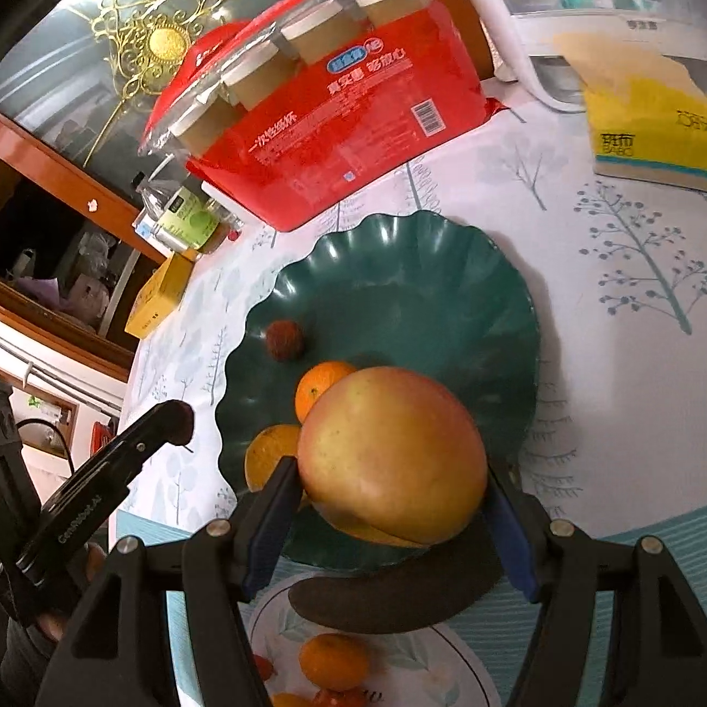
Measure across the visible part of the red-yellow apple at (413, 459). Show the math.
Real span ≈ 6.2 cm
Opposite edges: (298, 441), (488, 471)
Span in the image = √((488 − 298)² + (471 − 441)²) = 192 px
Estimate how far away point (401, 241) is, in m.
0.223
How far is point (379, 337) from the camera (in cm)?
21.7
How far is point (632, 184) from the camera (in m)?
0.163
